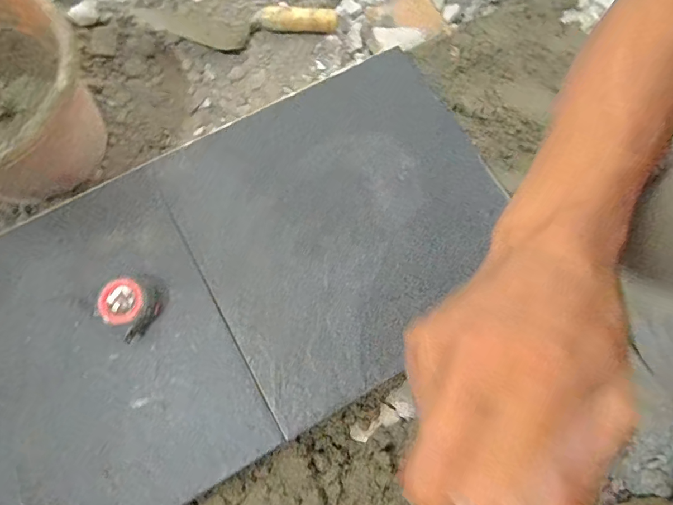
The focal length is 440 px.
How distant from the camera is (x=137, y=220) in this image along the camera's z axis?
564mm

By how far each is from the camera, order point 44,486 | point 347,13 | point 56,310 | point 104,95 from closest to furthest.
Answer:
point 44,486, point 56,310, point 104,95, point 347,13

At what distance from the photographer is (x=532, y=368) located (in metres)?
0.14

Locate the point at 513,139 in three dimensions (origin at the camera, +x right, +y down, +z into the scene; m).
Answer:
(0.260, -0.166, 0.639)

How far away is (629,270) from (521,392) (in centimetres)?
13.2

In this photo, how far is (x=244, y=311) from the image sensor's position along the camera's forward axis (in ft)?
1.75

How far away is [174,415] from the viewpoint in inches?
19.61

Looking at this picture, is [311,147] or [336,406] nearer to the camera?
[336,406]

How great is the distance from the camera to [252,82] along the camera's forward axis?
695 mm

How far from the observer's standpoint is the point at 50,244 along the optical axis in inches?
21.55

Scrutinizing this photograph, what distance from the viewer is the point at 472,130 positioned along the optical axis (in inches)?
24.98

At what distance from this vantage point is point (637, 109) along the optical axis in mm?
217

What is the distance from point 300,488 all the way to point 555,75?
0.68 metres

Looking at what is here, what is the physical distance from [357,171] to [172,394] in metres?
0.36

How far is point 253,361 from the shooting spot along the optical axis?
517 millimetres

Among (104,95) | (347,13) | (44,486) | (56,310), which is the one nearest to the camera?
(44,486)

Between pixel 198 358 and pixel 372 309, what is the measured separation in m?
0.22

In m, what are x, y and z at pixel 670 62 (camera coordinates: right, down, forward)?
(0.169, -0.096, 0.220)

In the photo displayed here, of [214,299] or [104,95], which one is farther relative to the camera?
[104,95]

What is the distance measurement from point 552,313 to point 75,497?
541 millimetres

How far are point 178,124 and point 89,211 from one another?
207mm

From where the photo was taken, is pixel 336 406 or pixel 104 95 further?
pixel 104 95

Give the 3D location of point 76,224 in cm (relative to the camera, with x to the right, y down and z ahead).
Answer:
(-33.3, -3.5, 55.7)
